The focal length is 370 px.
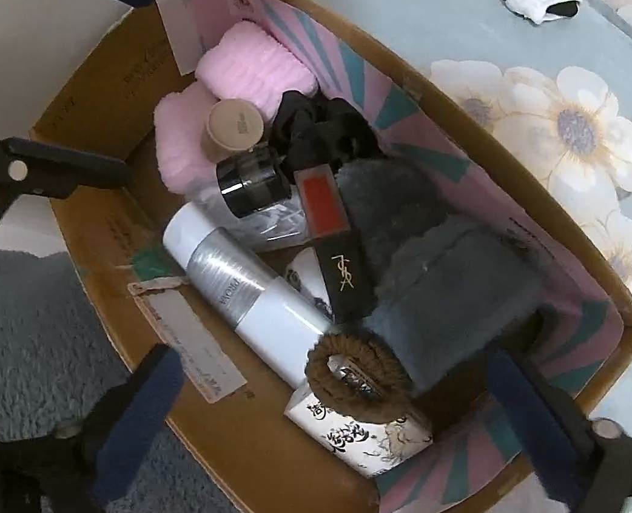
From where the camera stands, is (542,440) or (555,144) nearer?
(542,440)

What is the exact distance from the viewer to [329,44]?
163 millimetres

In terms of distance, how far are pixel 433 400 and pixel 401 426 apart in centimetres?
3.4

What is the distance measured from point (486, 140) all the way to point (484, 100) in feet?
0.370

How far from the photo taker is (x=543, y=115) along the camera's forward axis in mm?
201

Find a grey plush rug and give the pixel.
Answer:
(0, 315)

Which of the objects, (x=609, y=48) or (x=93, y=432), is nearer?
(x=93, y=432)

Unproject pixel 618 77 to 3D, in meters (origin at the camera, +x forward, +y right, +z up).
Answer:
(0.188, 0.231, 0.135)

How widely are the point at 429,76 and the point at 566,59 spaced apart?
11.4 centimetres

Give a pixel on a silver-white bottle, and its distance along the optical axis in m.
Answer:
(242, 291), 0.197 m

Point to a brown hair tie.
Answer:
(358, 375)

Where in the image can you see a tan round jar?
(231, 128)

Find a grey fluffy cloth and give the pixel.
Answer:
[449,303]

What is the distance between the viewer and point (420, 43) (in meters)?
0.226

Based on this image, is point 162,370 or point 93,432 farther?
point 162,370

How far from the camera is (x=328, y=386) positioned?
17.1 centimetres

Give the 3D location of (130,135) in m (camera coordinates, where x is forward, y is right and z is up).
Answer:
(0.249, -0.143, 0.090)

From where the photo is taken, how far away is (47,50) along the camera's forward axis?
266mm

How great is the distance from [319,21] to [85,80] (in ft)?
0.510

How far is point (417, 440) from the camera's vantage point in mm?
175

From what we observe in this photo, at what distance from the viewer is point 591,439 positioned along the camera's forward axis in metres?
0.059

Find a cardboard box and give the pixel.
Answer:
(91, 218)

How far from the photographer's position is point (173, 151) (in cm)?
20.9
